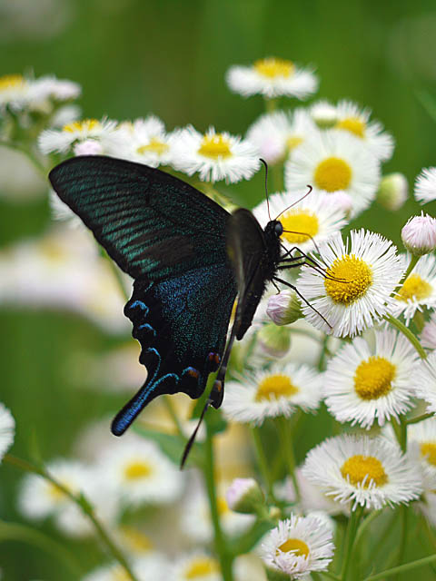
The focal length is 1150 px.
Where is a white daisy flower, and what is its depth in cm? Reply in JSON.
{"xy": [362, 471], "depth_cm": 18.8}
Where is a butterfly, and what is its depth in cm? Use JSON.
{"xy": [174, 270], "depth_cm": 22.0}
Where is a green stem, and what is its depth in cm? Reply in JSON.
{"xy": [262, 461], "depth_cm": 22.3}
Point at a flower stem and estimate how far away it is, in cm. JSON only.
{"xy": [214, 510], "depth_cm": 22.2}
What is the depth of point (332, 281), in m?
0.195
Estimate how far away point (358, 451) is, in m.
0.191
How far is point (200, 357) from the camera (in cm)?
21.6
